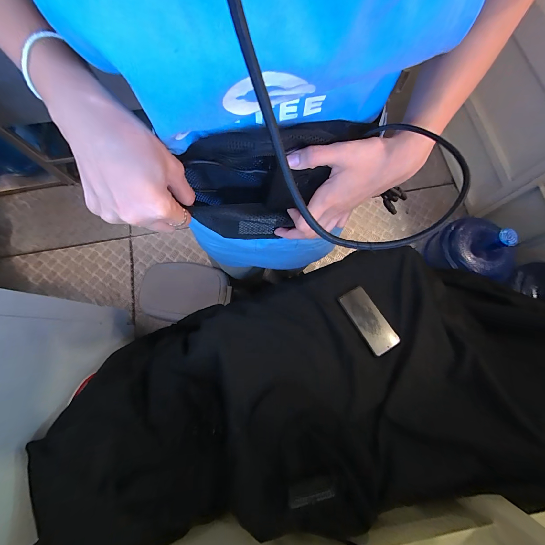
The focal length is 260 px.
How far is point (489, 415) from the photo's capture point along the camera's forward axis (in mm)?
490

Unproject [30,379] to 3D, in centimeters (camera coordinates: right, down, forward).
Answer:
(-55.7, 24.8, 62.1)

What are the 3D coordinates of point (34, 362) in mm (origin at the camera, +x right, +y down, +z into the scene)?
(-564, 213, 639)

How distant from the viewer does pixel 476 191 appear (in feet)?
3.845

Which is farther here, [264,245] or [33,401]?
[33,401]

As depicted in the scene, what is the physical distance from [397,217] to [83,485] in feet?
4.668

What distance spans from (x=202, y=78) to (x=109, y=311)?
981 millimetres

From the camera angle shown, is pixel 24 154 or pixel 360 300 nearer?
pixel 360 300

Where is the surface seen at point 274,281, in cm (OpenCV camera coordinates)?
(1.2, 3.9, 114.7)

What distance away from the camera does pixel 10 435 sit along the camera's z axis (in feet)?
1.852

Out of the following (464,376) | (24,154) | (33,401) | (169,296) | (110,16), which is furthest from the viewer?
(24,154)

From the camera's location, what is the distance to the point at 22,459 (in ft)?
1.906

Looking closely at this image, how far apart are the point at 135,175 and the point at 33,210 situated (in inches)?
63.92

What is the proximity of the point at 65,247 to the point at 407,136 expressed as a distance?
155.3cm

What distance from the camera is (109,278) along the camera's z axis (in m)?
1.247

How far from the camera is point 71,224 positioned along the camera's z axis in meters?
1.321

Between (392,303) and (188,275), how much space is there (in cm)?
64.4

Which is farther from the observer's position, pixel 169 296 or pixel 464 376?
pixel 169 296

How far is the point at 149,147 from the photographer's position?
0.714 ft

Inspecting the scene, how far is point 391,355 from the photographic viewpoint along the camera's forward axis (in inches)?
23.37

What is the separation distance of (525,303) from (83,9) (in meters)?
1.057

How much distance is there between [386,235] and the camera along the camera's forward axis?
126.4 cm

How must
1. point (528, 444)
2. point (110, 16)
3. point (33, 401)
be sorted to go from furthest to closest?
point (33, 401)
point (528, 444)
point (110, 16)
